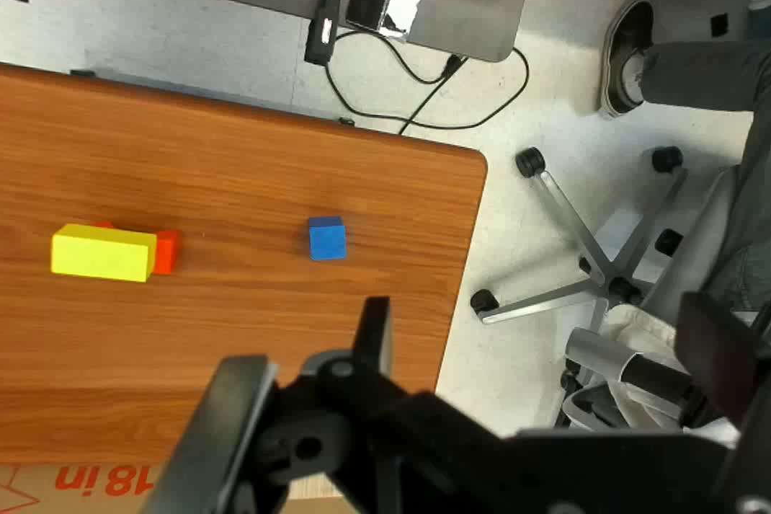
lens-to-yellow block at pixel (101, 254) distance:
37.1 cm
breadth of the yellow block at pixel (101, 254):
3.6 cm
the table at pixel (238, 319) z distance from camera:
47.9 cm
